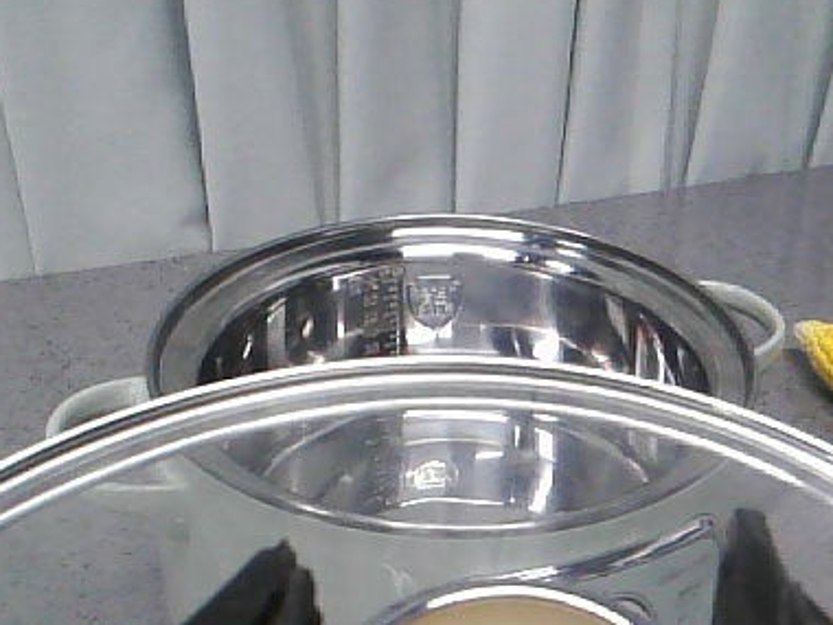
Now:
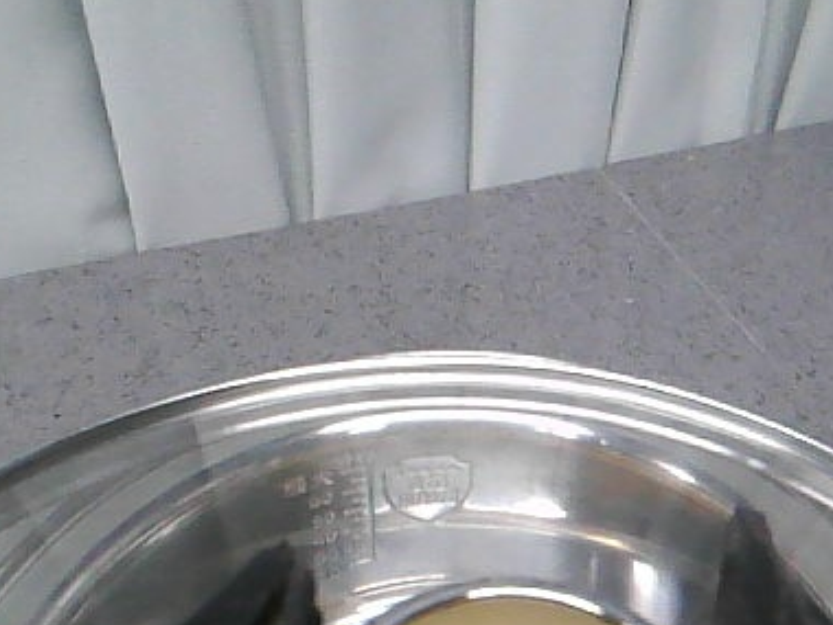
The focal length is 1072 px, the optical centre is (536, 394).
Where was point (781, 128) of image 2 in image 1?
[690, 185]
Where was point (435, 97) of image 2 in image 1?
[430, 145]
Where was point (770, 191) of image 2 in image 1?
[681, 221]
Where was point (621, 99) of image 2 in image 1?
[567, 154]
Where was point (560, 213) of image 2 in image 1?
hidden
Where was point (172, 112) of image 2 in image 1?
[245, 143]
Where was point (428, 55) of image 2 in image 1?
[425, 114]
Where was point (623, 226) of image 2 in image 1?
hidden
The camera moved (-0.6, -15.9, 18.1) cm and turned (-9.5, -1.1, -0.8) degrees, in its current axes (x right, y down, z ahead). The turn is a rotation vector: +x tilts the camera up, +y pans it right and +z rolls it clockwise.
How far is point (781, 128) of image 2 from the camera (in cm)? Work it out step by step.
Match in image 1: (690, 185)
Lens distortion: small
With the camera's turn undone = (690, 185) rotated by (9.5, 1.1, 0.8) degrees = (723, -6)
Parallax in y = -6 - 128 = -134 px
Pixels from centre = -6 - 394 = -400 px
Depth = (focal length * move down - pixels from centre * move ahead) / parallax = (1072 * (-15.9) - (-400) * 18.1) / (-134) = (-17044.8 - (-7240)) / (-134) = -9804.8 / (-134) = 73.2 cm
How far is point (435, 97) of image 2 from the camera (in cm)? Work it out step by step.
Match in image 1: (430, 145)
Lens distortion: small
With the camera's turn undone = (430, 145) rotated by (9.5, 1.1, 0.8) degrees = (451, -53)
Parallax in y = -53 - 97 = -150 px
Pixels from centre = -53 - 394 = -447 px
Depth = (focal length * move down - pixels from centre * move ahead) / parallax = (1072 * (-15.9) - (-447) * 18.1) / (-150) = (-17044.8 - (-8090.7)) / (-150) = -8954.1 / (-150) = 59.7 cm
